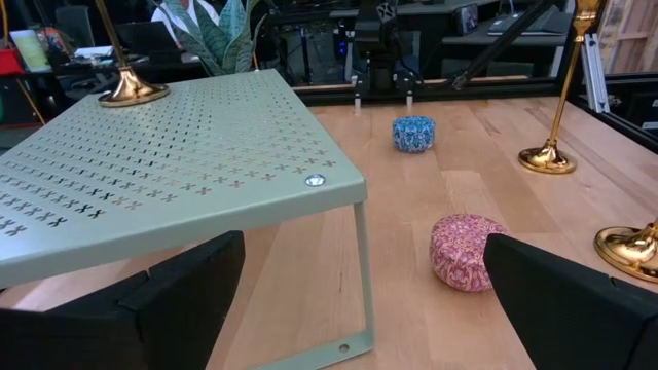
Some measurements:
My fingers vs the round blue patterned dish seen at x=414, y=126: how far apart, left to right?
Approximately 4.3 inches to the right.
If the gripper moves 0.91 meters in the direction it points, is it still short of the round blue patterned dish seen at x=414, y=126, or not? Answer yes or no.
No
